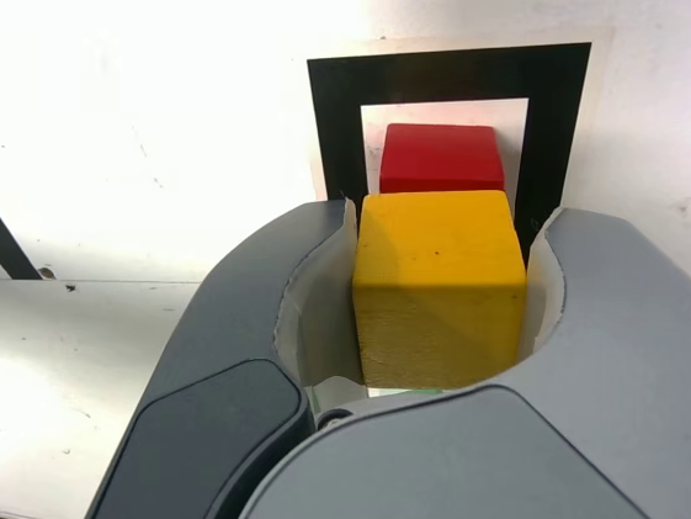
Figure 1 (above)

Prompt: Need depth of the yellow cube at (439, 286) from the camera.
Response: 11 cm

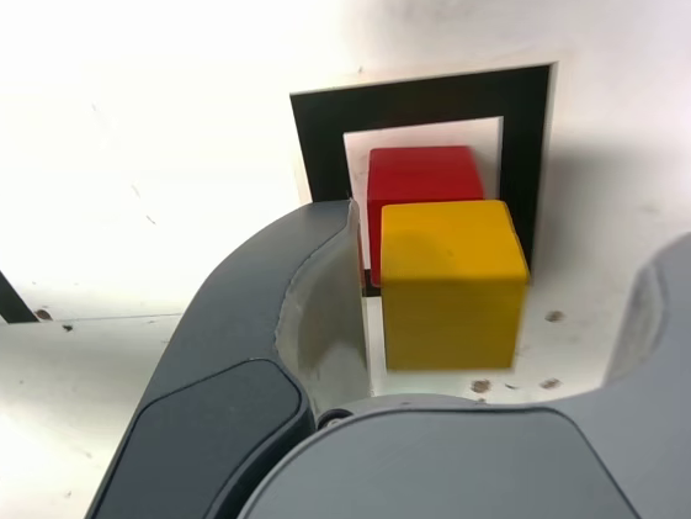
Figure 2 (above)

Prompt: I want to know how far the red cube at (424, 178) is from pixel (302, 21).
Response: 7 cm

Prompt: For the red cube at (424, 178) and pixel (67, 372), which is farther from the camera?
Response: pixel (67, 372)

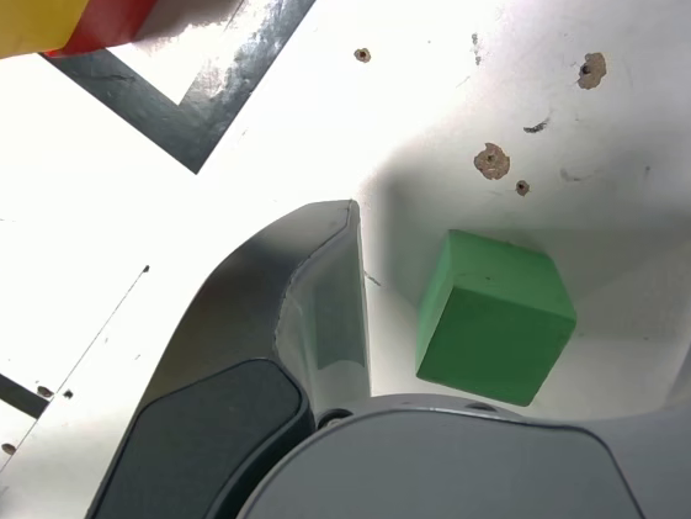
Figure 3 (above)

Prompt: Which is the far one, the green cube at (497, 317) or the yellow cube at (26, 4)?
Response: the green cube

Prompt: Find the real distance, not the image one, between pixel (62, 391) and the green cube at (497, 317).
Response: 23 cm

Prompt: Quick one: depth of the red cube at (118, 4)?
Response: 14 cm

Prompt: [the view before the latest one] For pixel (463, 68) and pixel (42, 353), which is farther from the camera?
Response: pixel (42, 353)

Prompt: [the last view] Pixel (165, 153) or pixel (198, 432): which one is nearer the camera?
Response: pixel (198, 432)

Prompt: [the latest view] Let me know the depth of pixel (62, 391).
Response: 26 cm

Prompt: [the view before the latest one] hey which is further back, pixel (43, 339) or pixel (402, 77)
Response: pixel (43, 339)

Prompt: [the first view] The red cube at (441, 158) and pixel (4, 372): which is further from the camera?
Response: pixel (4, 372)

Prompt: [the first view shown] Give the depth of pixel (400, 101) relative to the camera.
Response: 18 cm

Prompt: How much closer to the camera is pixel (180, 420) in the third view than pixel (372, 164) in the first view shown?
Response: 13 cm

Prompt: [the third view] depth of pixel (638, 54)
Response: 14 cm

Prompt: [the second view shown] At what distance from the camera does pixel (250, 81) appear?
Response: 18 cm

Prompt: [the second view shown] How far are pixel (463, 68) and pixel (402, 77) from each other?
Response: 2 cm

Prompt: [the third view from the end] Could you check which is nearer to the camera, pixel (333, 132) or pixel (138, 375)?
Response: pixel (333, 132)

